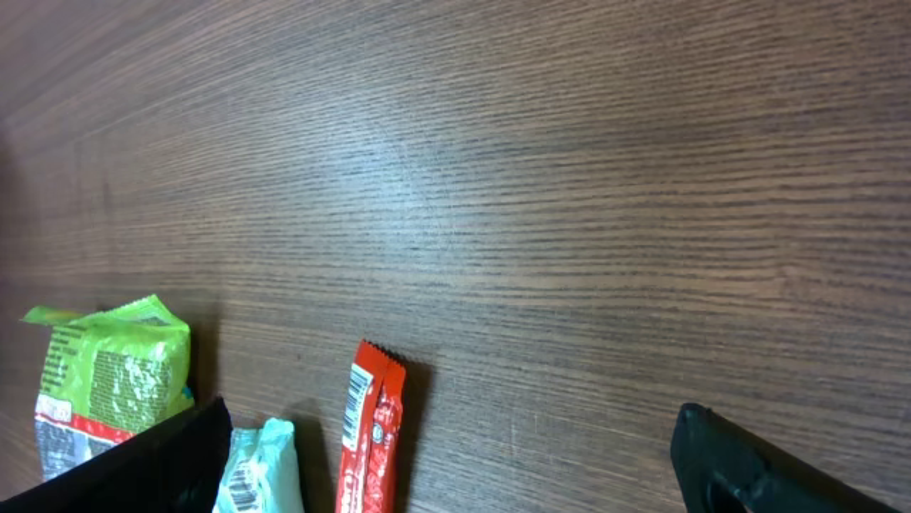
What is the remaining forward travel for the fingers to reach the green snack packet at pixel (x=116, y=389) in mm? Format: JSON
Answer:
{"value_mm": 120}
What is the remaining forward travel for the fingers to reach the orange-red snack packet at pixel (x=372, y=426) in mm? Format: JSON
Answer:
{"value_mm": 64}
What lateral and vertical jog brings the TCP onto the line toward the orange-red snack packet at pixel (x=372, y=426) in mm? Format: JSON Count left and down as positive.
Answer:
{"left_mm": 31, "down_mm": 64}
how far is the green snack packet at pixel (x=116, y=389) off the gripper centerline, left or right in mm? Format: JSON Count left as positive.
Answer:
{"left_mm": 180}
